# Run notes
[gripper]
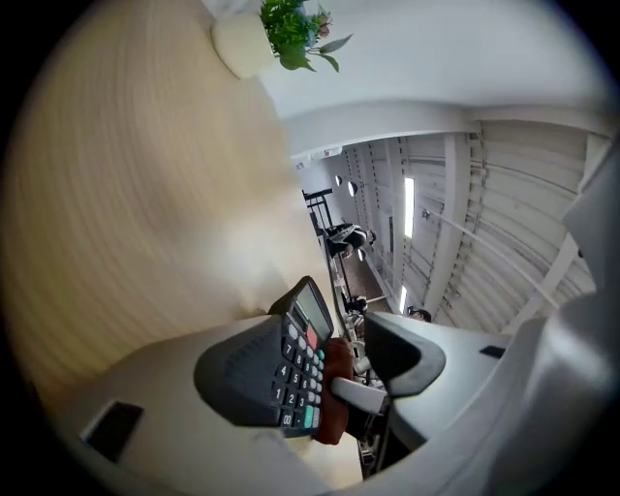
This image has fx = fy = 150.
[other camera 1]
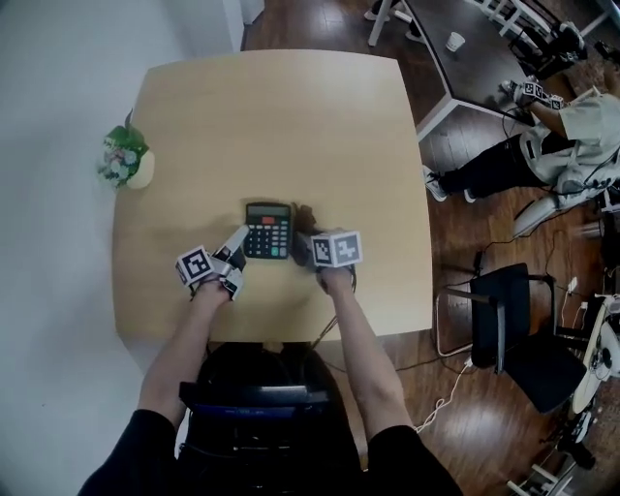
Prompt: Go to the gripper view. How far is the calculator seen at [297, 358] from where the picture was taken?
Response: 4.3 inches

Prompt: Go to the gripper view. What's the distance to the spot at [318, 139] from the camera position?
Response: 38.9 inches

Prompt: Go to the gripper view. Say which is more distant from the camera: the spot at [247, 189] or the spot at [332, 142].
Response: The spot at [332, 142]

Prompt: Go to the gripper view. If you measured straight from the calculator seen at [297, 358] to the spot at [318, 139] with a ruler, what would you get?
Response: 50.2 inches

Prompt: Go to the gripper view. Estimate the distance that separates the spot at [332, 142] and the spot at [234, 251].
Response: 48.4 inches

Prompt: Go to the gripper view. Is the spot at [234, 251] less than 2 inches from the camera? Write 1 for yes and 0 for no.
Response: 0

